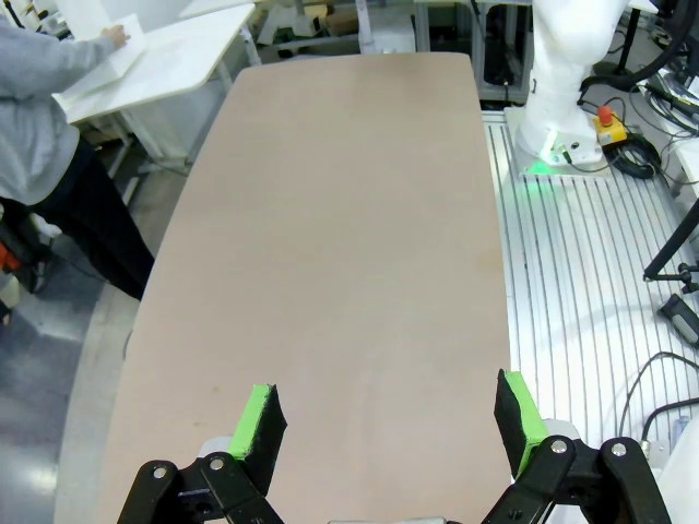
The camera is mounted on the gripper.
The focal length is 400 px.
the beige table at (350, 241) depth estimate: 63.5 cm
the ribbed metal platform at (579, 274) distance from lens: 69.4 cm
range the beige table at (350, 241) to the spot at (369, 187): 11.8 cm
